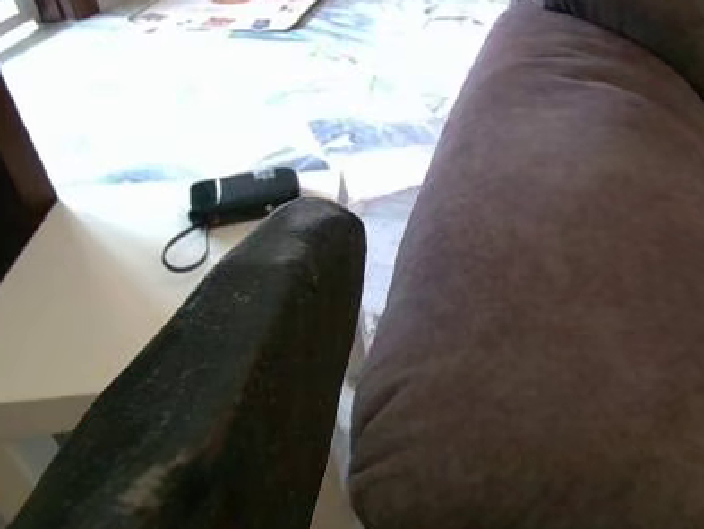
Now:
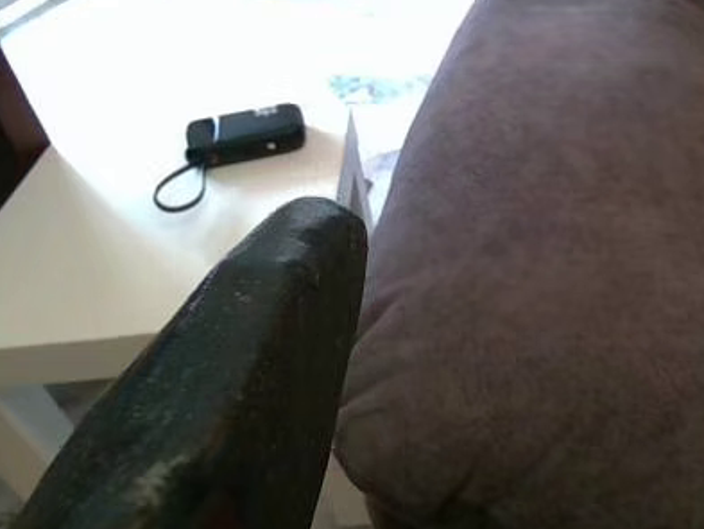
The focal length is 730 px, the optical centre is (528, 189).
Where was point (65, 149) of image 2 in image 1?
[71, 204]
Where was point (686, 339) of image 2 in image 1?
[637, 421]
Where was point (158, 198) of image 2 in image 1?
[165, 258]
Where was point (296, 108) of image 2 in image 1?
[292, 172]
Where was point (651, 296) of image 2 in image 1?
[610, 385]
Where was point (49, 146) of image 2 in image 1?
[57, 200]
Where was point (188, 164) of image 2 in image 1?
[192, 225]
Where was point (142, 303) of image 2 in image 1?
hidden
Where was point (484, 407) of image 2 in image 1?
[479, 475]
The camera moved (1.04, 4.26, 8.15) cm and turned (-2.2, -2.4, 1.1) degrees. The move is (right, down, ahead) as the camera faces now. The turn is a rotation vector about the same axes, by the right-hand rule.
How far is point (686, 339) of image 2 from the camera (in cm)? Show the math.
Match in image 1: (637, 421)
Lens distortion: small
Corrected for the turn = (637, 421) rotated by (2.2, 2.4, -1.1) degrees = (671, 390)
Shift in y = 390 - 339 = 51 px
Pixels from centre = 390 - 189 = 201 px
Depth = (focal length * move down - pixels from centre * move ahead) / shift = (730 * 4.26 - 201 * 8.15) / 51 = (3109.8 - 1638.15) / 51 = 1471.65 / 51 = 28.9 cm
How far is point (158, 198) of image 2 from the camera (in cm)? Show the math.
Match in image 1: (165, 258)
Lens distortion: small
Corrected for the turn = (165, 258) rotated by (2.2, 2.4, -1.1) degrees = (204, 235)
Shift in x = 204 - 158 = 46 px
Pixels from centre = 204 - 528 = -324 px
Depth = (focal length * move right - pixels from centre * move ahead) / shift = (730 * 1.04 - (-324) * 8.15) / 46 = (759.2 - (-2640.6)) / 46 = 3399.8 / 46 = 73.9 cm
